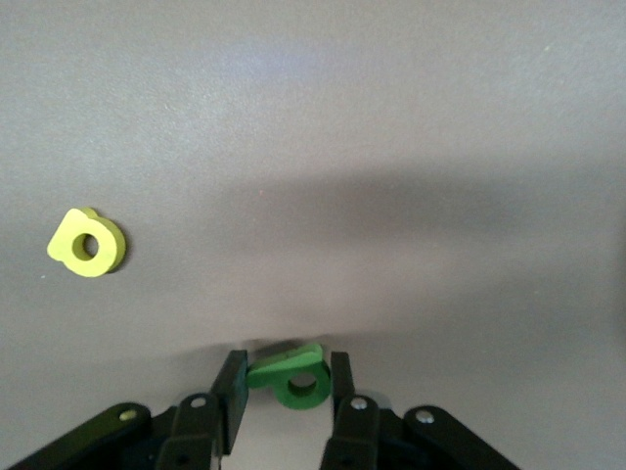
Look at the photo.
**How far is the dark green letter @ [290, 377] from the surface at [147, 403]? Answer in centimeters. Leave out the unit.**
7

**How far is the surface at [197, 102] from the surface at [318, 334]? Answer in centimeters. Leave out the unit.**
11

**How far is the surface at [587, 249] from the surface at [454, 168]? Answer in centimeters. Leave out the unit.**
7

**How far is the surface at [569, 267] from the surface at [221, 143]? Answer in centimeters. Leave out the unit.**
16

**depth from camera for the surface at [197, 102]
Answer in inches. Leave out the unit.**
6

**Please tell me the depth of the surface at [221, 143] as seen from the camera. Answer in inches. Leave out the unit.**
6

